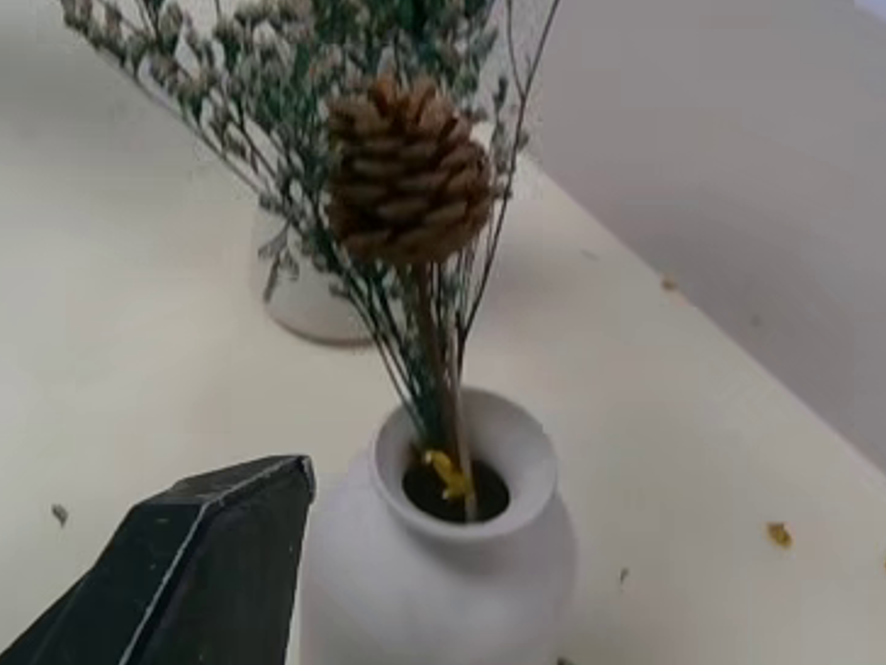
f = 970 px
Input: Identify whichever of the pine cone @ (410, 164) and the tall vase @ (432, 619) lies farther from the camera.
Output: the tall vase
